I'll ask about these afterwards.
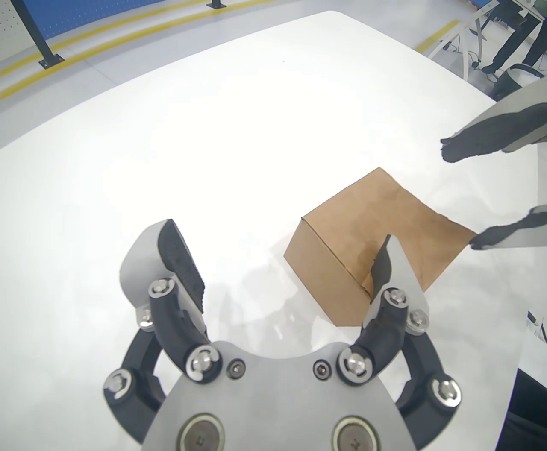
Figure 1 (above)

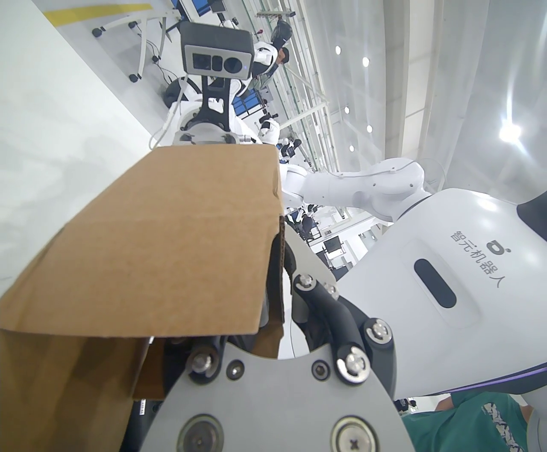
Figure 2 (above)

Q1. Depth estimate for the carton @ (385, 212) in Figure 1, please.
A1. Around 134 millimeters.

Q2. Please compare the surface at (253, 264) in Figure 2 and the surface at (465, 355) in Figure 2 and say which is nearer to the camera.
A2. The surface at (253, 264) in Figure 2.

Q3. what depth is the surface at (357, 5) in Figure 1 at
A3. Around 2252 millimeters.

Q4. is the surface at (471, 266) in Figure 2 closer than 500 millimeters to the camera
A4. Yep.

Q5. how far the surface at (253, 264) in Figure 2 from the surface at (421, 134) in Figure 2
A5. Around 6188 millimeters.

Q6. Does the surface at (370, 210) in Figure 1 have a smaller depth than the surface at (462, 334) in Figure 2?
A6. Yep.

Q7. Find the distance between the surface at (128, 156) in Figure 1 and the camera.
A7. Around 219 millimeters.

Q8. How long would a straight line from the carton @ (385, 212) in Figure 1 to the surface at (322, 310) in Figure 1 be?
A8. Around 100 millimeters.

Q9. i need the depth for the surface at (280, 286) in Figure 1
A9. Around 184 millimeters.

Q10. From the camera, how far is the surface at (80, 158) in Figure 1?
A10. Around 210 millimeters.

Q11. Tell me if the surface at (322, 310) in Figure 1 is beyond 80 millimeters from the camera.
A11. Yep.

